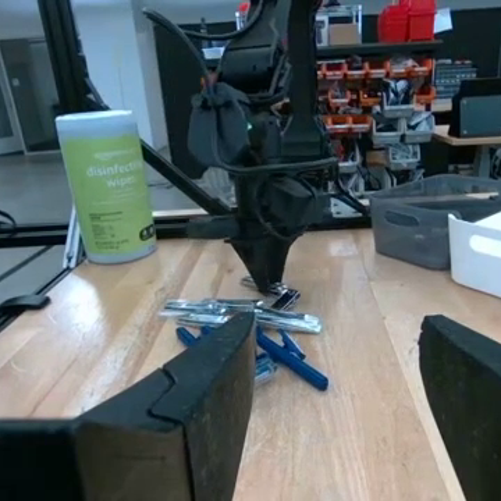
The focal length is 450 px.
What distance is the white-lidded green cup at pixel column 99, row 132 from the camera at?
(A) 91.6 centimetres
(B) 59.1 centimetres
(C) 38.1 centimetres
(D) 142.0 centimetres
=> B
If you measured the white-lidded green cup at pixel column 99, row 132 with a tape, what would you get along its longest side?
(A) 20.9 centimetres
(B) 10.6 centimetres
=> A
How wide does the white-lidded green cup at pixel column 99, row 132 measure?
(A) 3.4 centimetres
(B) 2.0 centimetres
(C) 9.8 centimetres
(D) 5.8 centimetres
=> C
